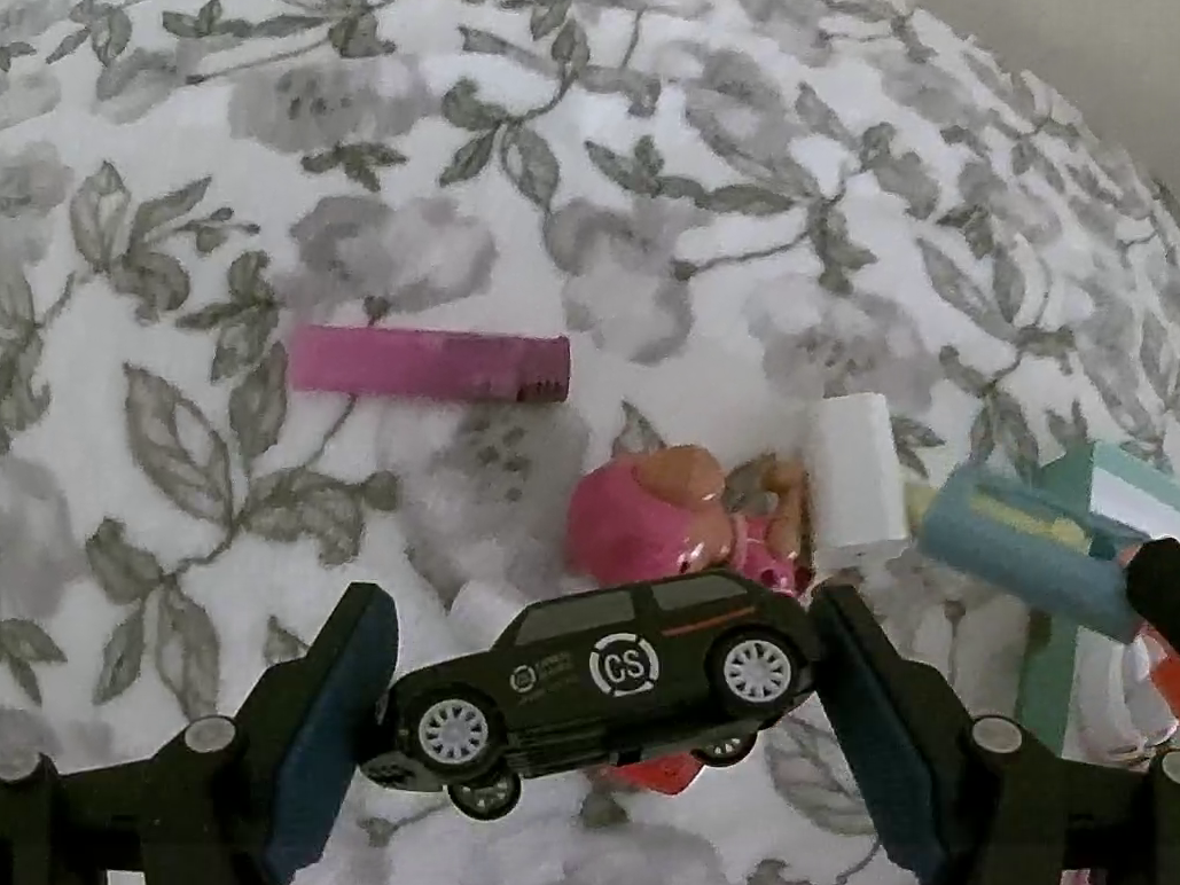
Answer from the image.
Which side of the white block at 857,479, left or right as the camera sees it, would you poke so that it slides closer to the black toy car at 600,674?

Right

If the white block at 857,479 and the pink bar at 426,363 swapped places, which way would the white block at 857,479 have to move across the image, left or right?

Left

If pixels are streamed from the bottom row upward, does the pink bar at 426,363 arrive after the black toy car at 600,674?

Yes

If someone wrongly assumed the white block at 857,479 and the black toy car at 600,674 were equally far from the camera, would they overestimate or underestimate how big the white block at 857,479 is compared with the black toy car at 600,674?

Underestimate

With one ping from a sonar on the camera, would it pick up the echo off the white block at 857,479 before the one off the black toy car at 600,674?

No

